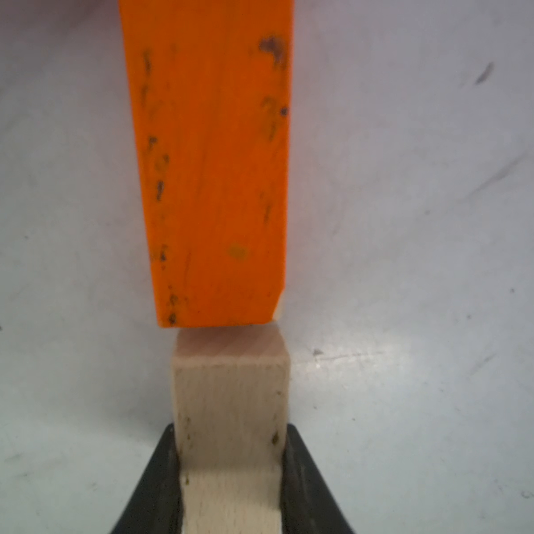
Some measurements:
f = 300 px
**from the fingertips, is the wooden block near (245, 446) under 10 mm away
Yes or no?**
No

